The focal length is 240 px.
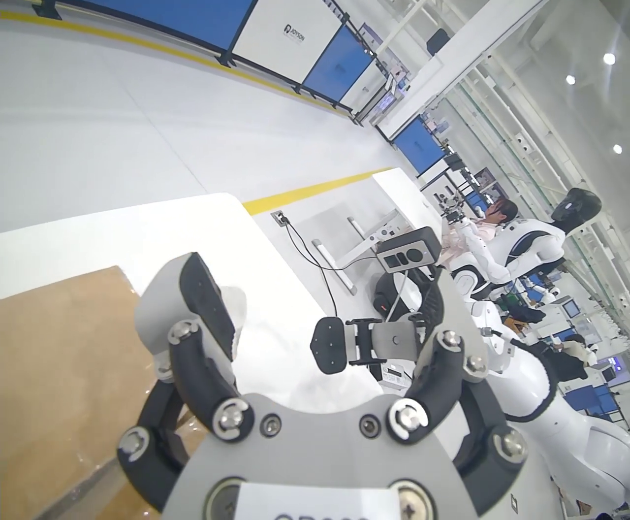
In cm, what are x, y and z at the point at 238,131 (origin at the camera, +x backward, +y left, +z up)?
(-187.6, 67.2, 105.3)

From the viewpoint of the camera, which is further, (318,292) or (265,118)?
(265,118)

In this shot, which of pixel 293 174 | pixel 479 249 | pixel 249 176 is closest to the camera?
pixel 479 249

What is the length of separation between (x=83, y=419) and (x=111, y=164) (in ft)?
4.335

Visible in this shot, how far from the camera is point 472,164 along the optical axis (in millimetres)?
6580

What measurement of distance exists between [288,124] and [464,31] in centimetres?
514.7

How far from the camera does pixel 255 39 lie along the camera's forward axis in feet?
7.503

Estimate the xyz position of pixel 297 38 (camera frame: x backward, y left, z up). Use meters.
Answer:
(-2.589, 0.290, 2.569)

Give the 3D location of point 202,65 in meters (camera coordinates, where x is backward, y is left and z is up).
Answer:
(-2.027, 1.087, 1.776)

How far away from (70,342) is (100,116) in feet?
5.084

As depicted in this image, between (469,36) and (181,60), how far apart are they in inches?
235.15

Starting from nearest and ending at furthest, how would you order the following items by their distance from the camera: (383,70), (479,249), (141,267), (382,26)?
(141,267) → (479,249) → (383,70) → (382,26)

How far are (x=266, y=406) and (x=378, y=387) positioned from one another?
54.8 centimetres

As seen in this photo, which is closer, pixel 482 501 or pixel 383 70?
pixel 482 501

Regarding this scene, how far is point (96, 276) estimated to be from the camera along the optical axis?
6.32 inches

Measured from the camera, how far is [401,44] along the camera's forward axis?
5.936 metres

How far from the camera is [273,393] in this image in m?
0.374

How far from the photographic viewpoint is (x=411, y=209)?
1.443m

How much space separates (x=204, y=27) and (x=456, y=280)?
9.523ft

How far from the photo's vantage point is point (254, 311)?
0.426 metres

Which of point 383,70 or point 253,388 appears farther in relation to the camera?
point 383,70

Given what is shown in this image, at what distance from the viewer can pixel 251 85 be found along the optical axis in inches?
99.02

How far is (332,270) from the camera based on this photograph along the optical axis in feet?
5.709
